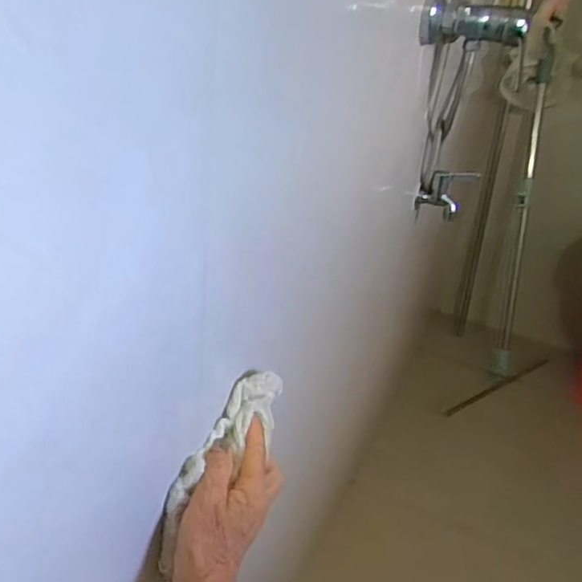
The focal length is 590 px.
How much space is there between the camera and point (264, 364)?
3.826 feet

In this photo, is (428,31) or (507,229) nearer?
(428,31)

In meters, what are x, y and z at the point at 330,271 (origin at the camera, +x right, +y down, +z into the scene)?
(0.075, -0.037, 1.134)

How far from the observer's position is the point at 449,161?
5.758 feet

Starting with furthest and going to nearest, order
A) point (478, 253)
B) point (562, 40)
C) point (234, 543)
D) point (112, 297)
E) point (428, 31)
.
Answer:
point (478, 253)
point (562, 40)
point (112, 297)
point (428, 31)
point (234, 543)

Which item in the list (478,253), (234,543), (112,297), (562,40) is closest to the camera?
(234,543)

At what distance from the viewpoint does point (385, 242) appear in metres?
1.063

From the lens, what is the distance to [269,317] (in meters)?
1.209

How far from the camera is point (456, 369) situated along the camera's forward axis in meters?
1.405

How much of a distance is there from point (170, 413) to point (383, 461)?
69.5 centimetres

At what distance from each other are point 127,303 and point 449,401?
2.609 feet

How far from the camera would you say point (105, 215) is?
1037 millimetres

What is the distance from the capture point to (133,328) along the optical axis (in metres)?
1.070

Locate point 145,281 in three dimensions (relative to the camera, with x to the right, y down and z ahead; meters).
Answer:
(-0.268, -0.018, 1.093)

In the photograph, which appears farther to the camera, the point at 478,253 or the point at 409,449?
the point at 478,253

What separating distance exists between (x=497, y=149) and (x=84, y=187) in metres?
1.074

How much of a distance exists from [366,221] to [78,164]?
51.0cm

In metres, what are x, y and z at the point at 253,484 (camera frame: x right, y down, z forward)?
(-0.028, 0.146, 0.446)

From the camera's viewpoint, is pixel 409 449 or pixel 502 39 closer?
pixel 502 39

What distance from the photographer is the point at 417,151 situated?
0.984 metres

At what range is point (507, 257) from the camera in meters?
1.564

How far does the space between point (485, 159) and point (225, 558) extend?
1.447 m

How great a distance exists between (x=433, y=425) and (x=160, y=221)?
820mm
